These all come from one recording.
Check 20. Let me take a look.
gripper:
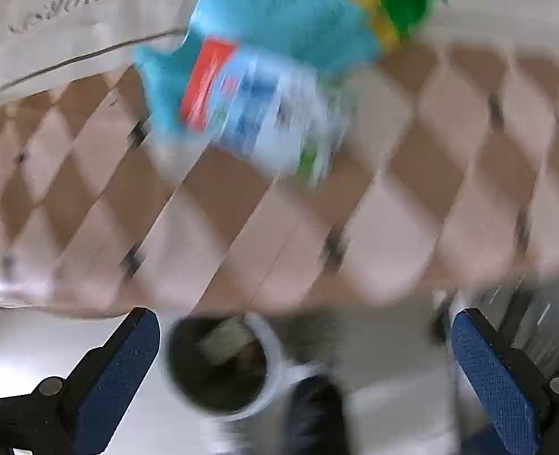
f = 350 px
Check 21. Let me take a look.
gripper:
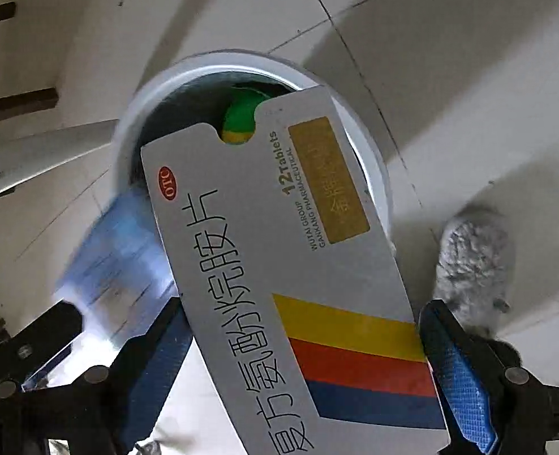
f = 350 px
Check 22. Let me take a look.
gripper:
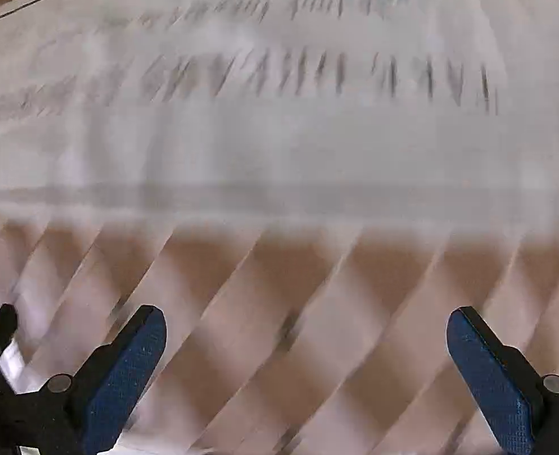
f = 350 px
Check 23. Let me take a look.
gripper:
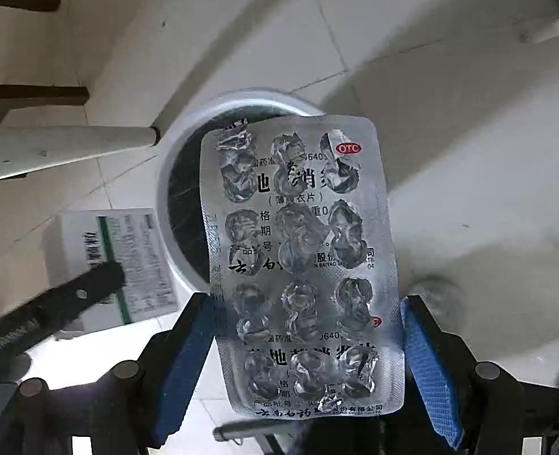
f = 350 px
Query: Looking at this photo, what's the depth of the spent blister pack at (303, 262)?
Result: ~10.8 centimeters
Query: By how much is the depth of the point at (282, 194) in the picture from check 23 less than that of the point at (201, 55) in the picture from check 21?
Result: 12.2 centimeters
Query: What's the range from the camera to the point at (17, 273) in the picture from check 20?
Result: ~21.5 centimeters
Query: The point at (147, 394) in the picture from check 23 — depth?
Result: ~7.0 centimeters
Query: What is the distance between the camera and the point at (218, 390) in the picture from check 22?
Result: ~21.2 centimeters
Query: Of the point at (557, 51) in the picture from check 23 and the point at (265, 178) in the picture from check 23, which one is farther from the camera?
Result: the point at (557, 51) in the picture from check 23
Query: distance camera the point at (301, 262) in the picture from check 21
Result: ~10.9 centimeters
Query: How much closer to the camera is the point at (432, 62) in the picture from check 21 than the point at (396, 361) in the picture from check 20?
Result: 47.1 centimeters
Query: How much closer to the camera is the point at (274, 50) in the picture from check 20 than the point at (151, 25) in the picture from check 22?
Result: 4.9 centimeters
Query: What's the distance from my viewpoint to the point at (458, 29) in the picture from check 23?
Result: ~45.1 centimeters
